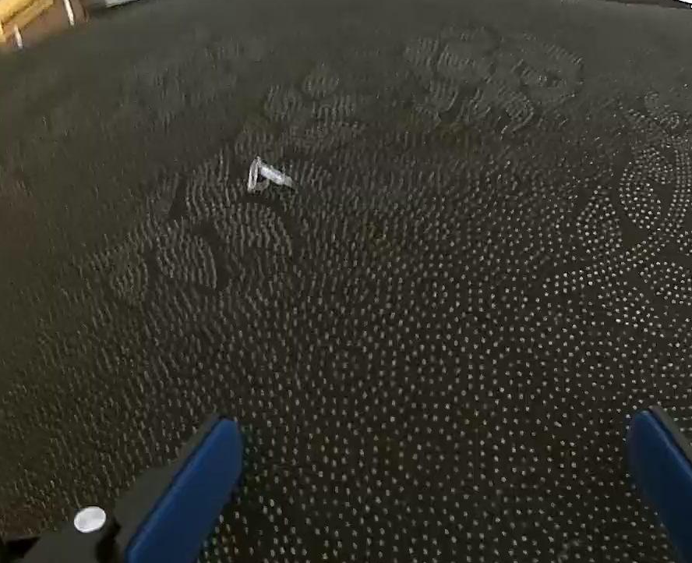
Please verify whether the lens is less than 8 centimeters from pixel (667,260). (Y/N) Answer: N
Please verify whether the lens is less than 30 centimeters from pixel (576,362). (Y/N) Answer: Y
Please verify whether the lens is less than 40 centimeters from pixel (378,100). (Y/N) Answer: Y
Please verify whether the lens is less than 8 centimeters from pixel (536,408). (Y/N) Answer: N
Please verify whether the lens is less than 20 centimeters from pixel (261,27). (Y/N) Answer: N
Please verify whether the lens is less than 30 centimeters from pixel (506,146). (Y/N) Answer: Y
